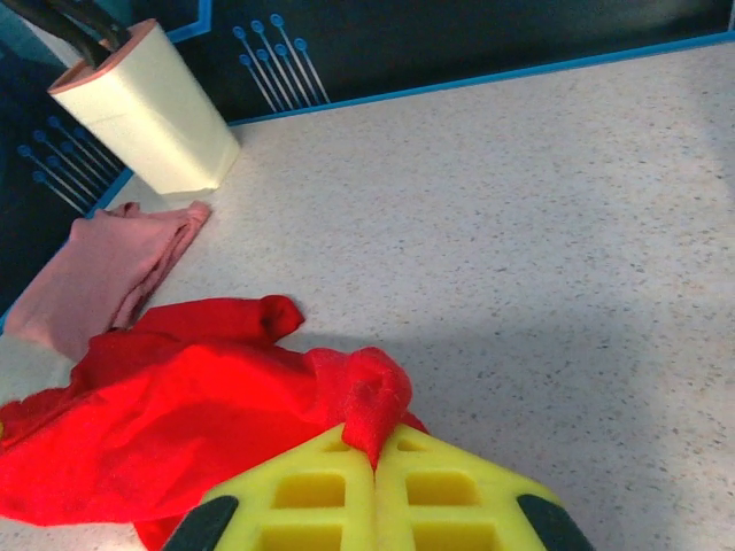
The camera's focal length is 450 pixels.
What's the range from the camera to point (335, 347)?
a: 19.4 centimetres b: 40.0 centimetres c: 82.4 centimetres
=> b
Could you estimate how much farther point (35, 289) is from the camera than point (385, 243)?
a: 11.6 centimetres b: 19.3 centimetres
=> b
how far between point (385, 243) and point (687, 169)
a: 26.6 centimetres b: 13.8 centimetres
=> a
Is point (687, 169) more remote from the camera than point (397, 24)?
a: No b: Yes
=> a
Is point (608, 389) nearer the camera than point (521, 36) is?
a: Yes b: No
=> a
Estimate, in the real 3D scene, the distance from point (521, 36) to point (335, 347).
a: 43.2 centimetres b: 29.9 centimetres c: 20.7 centimetres d: 62.4 centimetres
=> a
